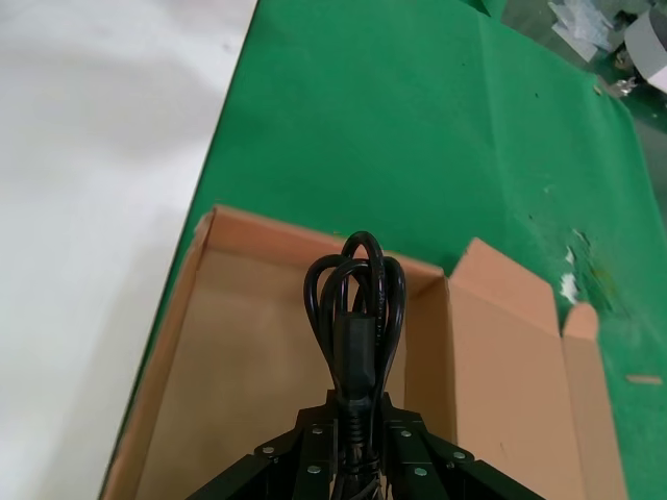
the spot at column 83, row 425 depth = 8.7 inches.
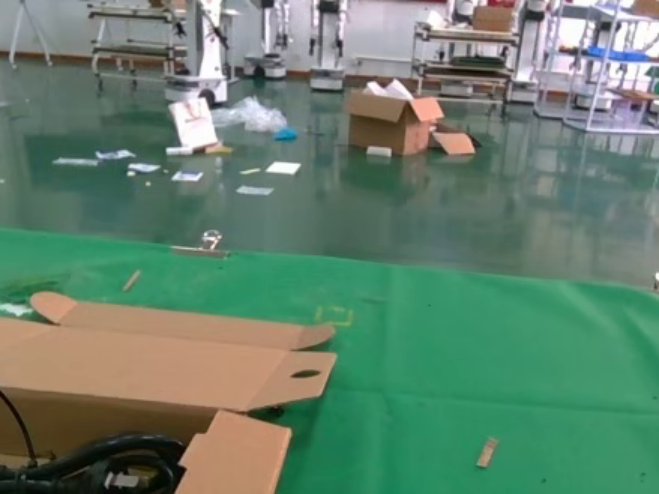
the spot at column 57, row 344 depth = 20.3 inches.
